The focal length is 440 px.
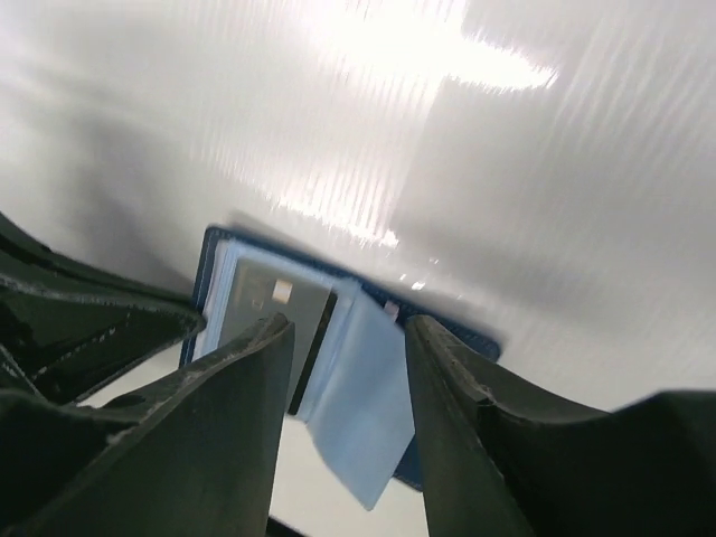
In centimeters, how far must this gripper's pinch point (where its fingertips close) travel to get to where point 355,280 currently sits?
8.1

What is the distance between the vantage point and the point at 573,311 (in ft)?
0.69

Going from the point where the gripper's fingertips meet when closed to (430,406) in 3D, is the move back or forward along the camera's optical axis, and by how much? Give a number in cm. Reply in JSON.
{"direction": "back", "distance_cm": 4.5}

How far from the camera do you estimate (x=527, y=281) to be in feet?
0.69

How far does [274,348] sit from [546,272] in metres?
0.14

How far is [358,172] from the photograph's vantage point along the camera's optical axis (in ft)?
0.69

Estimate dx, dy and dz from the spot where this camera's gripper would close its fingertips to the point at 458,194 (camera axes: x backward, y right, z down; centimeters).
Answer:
(-5.3, 4.9, -5.1)

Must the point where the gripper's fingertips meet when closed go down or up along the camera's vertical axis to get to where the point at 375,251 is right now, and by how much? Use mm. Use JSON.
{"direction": "up", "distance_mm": 25}

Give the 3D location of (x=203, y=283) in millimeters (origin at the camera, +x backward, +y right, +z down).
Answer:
(-241, -88, 12)

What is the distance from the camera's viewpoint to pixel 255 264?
23.9 centimetres

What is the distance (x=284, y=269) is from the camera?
0.774ft

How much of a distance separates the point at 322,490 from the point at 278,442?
7.87 inches

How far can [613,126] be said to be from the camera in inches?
7.00

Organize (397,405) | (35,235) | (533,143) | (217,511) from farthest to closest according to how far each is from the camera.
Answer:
(35,235)
(397,405)
(533,143)
(217,511)

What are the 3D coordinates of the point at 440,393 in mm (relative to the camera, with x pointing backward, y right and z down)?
(-92, 17, 28)

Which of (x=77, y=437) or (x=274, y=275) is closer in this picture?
(x=77, y=437)

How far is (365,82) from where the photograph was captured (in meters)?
0.20

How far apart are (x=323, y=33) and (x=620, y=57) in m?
0.12

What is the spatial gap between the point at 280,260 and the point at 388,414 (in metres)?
0.10

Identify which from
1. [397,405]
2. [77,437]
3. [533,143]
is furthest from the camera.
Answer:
[397,405]

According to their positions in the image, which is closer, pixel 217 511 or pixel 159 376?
pixel 217 511

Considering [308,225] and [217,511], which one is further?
[308,225]

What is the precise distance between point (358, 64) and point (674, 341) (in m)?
0.20

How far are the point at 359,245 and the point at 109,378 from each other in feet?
0.47

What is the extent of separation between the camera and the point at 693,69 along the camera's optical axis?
0.541ft

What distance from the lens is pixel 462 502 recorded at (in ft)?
0.24

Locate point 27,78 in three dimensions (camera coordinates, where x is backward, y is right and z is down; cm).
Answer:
(-23.7, -18.7, -10.3)
